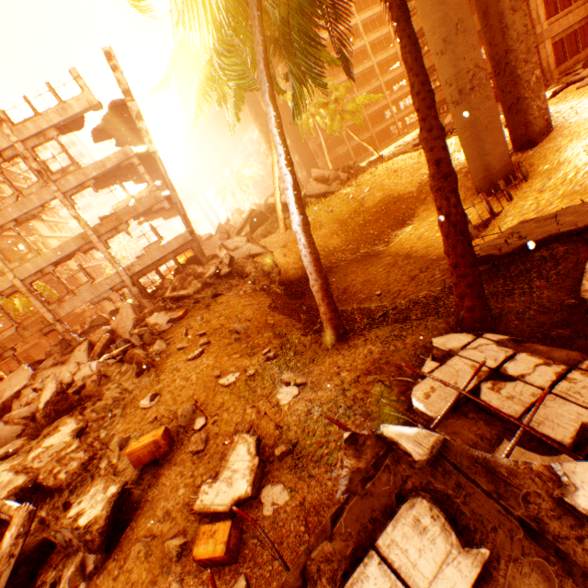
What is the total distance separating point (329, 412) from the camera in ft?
15.3

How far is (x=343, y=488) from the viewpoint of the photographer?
7.72 ft

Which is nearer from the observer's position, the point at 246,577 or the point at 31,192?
the point at 246,577

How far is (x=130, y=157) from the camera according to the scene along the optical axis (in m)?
18.4

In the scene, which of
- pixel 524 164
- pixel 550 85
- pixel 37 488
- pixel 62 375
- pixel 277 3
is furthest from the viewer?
pixel 550 85

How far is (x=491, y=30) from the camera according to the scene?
41.4 feet

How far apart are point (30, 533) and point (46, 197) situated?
1862 centimetres

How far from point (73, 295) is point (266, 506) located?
20488 millimetres

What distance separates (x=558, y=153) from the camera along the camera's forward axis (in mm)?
12477

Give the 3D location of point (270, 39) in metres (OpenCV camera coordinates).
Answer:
(-0.86, -9.41, 10.85)

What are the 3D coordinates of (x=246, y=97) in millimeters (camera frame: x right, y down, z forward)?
(-5059, -20975, 31438)

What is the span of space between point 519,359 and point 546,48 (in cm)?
2722

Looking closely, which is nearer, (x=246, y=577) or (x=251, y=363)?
(x=246, y=577)

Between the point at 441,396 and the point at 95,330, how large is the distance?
2440cm

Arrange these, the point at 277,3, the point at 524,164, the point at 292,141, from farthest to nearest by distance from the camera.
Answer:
the point at 292,141 > the point at 524,164 > the point at 277,3

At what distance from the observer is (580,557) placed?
1.87m

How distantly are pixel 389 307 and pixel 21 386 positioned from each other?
20.0m

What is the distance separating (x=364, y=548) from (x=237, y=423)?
3725 mm

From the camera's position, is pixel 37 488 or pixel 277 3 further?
pixel 277 3

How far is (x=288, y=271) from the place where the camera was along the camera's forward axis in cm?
1541

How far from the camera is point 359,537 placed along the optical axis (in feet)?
6.99

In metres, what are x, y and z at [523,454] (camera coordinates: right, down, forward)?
(2.20, 1.54, 2.82)

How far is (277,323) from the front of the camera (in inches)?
384
